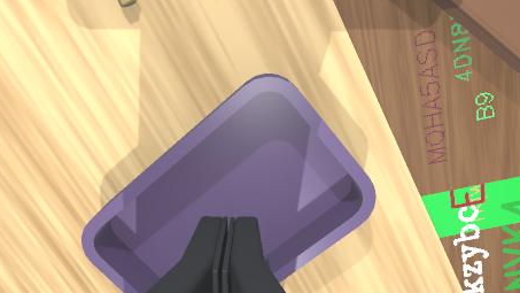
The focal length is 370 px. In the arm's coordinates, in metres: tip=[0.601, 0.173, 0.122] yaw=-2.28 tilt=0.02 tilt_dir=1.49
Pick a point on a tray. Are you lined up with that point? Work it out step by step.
Tray: at (235, 182)
Spot straight below the gripper: (234, 216)
Error right in the image ≈ 0.001 m
Error up in the image ≈ 0.016 m
Image right, in the arm's axes = (cos(yaw), sin(yaw)) = (cos(-2.28), sin(-2.28)) = (-0.651, -0.759)
Image up, in the arm's axes = (-sin(yaw), cos(yaw)) = (0.759, -0.651)
Move = error right × image right + error up × image up = 0.001 × (-0.651, -0.759) + 0.016 × (0.759, -0.651) = (0.011, -0.011) m
New position = tip + move = (0.601, 0.173) + (0.011, -0.011) = (0.612, 0.162) m
Distance to move = √(0.011² + (-0.011)²) = 0.016 m
Lined up (within 0.02 m)? 0.016 < 0.02, so yes
